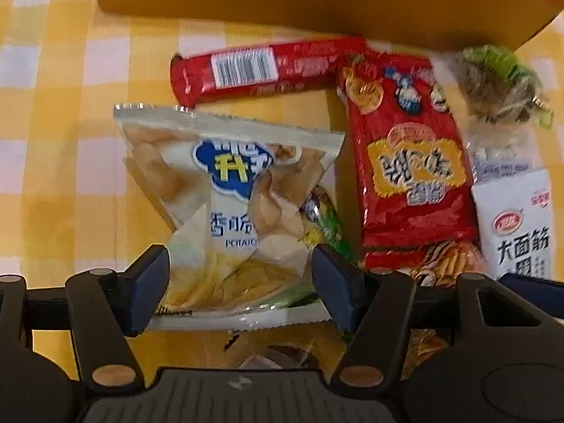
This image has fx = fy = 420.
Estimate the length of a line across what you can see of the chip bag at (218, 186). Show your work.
Real span: about 8.1 cm
Edges: (200, 312), (229, 117)
Apparent span = sqrt((229 - 200)^2 + (312 - 117)^2) = 197 px
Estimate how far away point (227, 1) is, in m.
0.23
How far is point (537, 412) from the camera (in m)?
0.04
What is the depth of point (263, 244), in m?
0.16
